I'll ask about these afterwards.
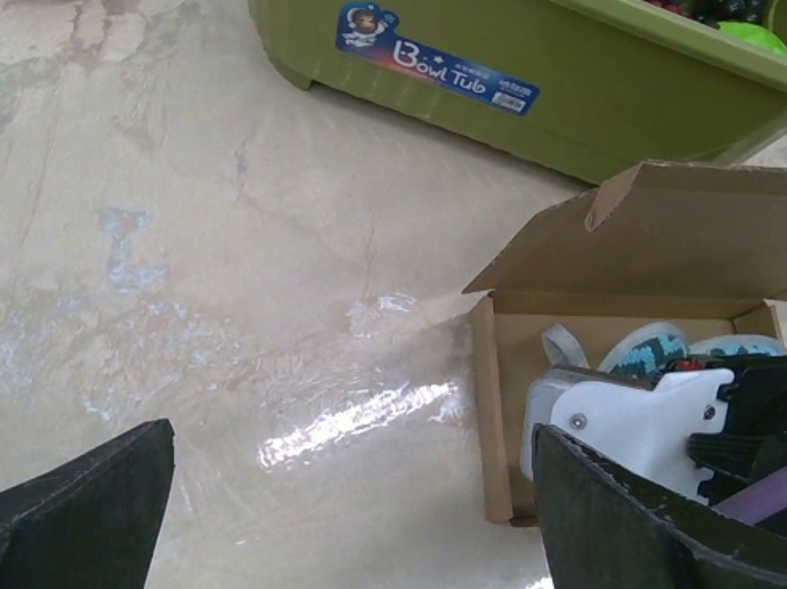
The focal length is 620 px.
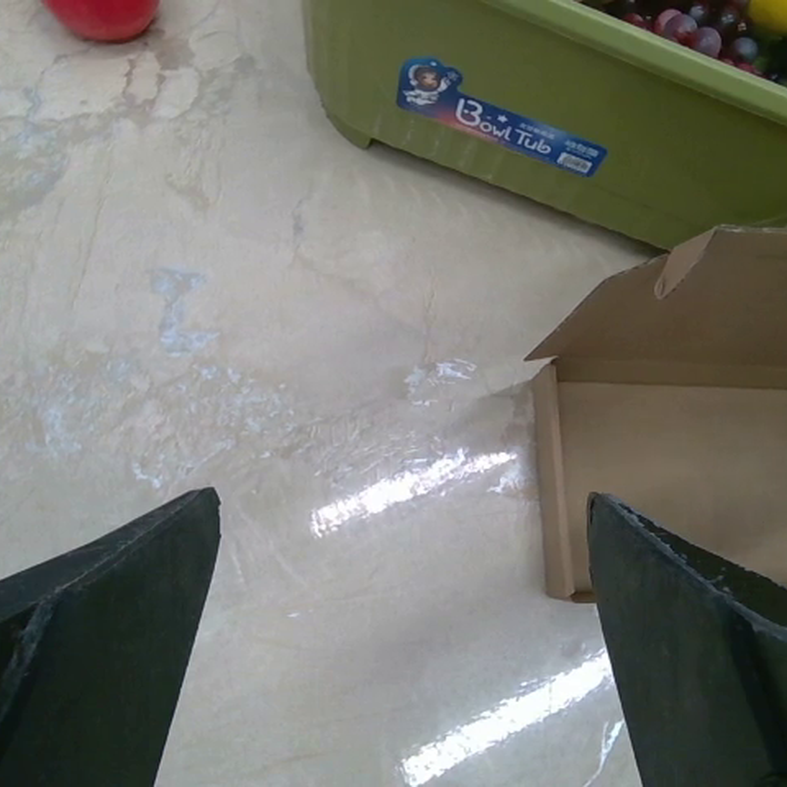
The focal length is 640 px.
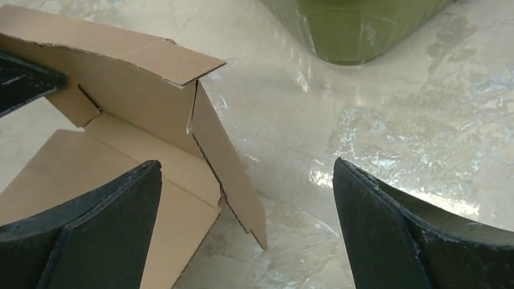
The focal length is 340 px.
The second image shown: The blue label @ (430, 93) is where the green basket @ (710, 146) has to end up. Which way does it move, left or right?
left
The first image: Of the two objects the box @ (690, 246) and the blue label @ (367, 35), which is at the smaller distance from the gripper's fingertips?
box
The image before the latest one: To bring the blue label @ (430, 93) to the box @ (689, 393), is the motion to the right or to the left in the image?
right
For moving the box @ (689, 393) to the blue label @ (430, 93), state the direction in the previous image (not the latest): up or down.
up
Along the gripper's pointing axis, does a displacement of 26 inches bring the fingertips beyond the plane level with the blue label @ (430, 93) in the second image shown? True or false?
True.
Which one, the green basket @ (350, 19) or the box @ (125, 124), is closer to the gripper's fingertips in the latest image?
green basket
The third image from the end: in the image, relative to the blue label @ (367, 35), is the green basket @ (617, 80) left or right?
right
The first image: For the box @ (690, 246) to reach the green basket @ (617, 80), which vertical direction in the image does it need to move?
up
